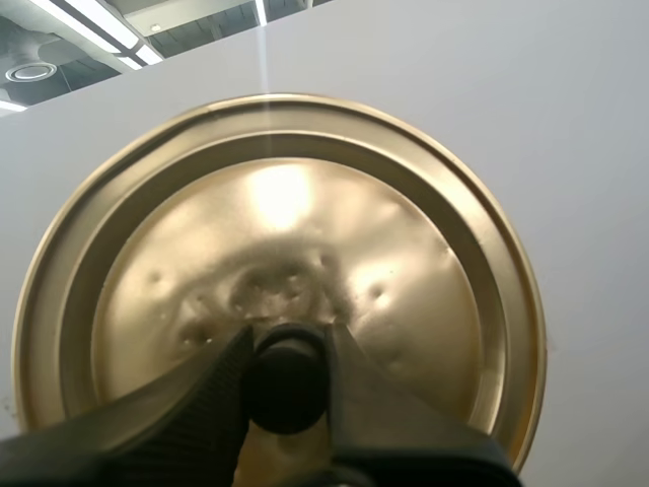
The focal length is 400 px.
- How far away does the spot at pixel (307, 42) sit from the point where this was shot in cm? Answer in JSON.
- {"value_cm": 29.1}
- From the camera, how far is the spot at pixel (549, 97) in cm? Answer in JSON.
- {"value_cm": 29.4}
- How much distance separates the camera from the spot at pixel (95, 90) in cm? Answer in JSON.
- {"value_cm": 27.9}
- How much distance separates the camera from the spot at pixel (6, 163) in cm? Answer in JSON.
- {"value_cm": 27.6}
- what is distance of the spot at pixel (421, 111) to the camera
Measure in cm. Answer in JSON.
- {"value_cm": 28.9}
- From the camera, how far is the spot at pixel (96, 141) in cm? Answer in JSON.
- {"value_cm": 27.6}
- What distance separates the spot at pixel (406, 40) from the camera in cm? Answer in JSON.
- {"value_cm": 29.7}
